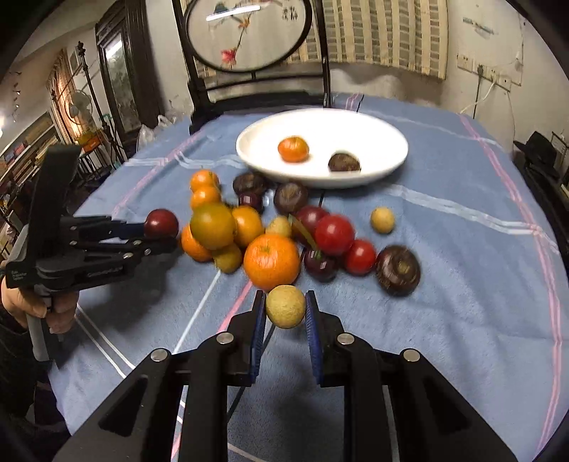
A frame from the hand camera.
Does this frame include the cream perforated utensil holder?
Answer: no
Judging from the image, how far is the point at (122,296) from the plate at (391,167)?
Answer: approximately 33.6 cm
